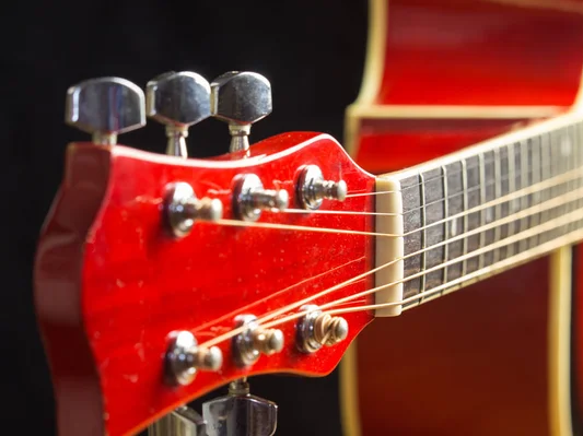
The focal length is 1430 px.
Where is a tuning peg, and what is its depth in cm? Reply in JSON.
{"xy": [177, 105], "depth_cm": 46.2}
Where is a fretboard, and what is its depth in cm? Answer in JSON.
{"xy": [497, 204], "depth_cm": 62.9}
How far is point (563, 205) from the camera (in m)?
0.706
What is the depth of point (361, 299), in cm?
53.8
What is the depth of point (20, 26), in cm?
68.8
